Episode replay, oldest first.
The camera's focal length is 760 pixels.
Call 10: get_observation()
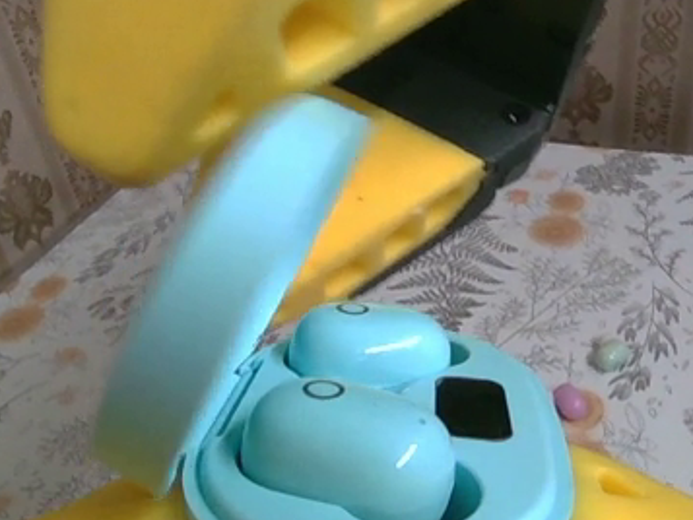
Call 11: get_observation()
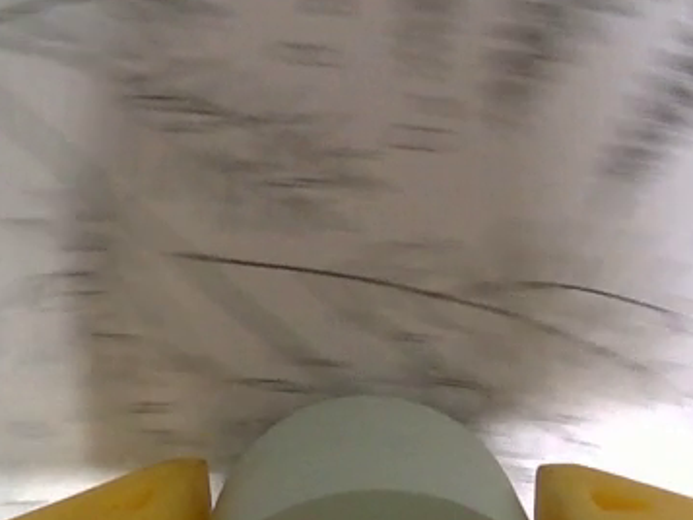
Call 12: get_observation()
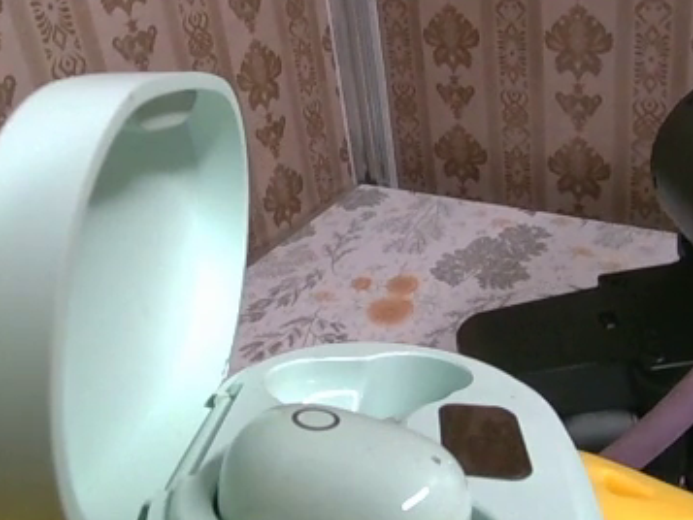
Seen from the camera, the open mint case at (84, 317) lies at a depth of 3.1 inches.
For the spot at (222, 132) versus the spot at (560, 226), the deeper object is the spot at (560, 226).
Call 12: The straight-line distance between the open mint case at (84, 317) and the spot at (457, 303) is 22.9 inches.
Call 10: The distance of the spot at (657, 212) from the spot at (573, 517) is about 21.7 inches.
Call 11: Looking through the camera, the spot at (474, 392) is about 4.1 inches away.
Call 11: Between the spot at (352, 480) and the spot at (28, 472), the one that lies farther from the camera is the spot at (28, 472).
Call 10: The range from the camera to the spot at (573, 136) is 29.0 inches.
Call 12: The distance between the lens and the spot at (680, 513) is 3.0 inches.
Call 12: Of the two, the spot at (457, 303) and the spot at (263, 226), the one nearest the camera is the spot at (457, 303).
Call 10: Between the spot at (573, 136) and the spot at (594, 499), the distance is 27.8 inches.
